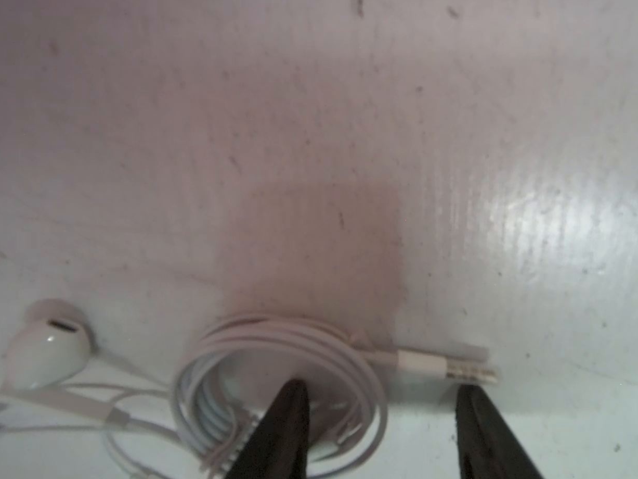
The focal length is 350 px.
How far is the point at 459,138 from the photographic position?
0.207 ft

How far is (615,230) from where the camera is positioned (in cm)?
6.4

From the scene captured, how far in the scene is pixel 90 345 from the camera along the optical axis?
10.6 centimetres

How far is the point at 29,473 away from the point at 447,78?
0.17 meters

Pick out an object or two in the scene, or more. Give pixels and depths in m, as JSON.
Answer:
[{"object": "white earphones", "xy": [263, 335], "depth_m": 0.091}]

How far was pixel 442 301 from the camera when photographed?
0.265 ft

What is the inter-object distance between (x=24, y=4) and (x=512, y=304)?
11.1cm

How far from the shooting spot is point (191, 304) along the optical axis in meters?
0.10

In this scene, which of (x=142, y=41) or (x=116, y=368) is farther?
(x=116, y=368)

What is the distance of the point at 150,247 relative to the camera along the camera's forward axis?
0.09m

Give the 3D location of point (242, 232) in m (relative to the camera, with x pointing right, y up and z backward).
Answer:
(-0.016, 0.002, -0.083)

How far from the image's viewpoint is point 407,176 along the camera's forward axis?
0.226ft

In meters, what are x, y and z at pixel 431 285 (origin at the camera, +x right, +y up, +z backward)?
(0.027, -0.010, -0.080)

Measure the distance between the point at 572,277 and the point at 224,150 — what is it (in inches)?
3.18

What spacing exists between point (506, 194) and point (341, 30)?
4.4 centimetres

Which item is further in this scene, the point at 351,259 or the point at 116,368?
the point at 116,368

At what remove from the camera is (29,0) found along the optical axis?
0.227 ft

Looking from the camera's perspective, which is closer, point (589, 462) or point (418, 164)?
point (418, 164)
